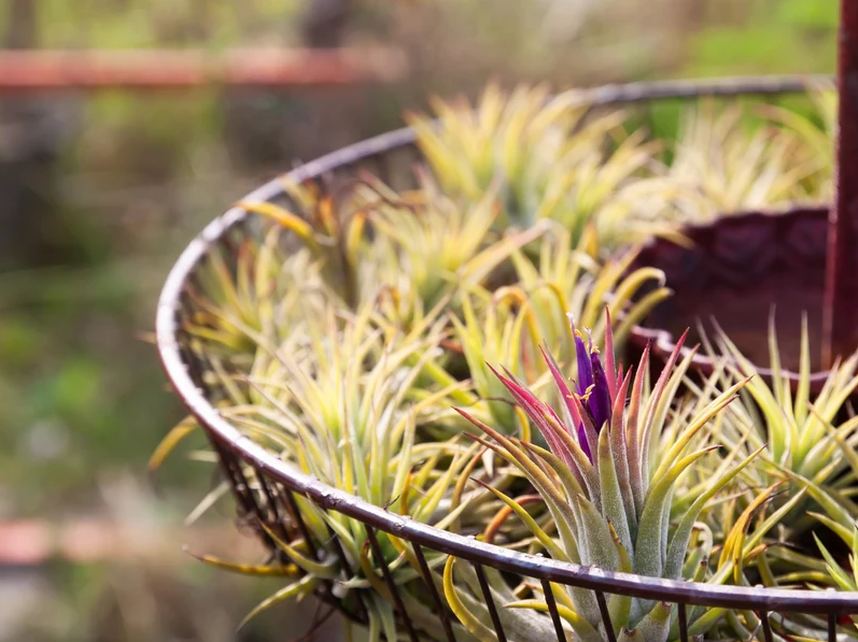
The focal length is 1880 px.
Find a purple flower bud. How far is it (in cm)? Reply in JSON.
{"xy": [600, 395], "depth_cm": 49.1}
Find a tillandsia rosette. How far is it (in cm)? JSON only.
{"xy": [549, 162], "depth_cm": 75.1}
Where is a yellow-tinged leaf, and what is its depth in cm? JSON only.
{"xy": [247, 567], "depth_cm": 56.6}
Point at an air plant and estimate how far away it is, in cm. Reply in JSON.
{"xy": [610, 532], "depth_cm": 49.0}
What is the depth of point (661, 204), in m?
0.742
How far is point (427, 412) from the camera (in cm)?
60.0
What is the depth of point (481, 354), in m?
0.595
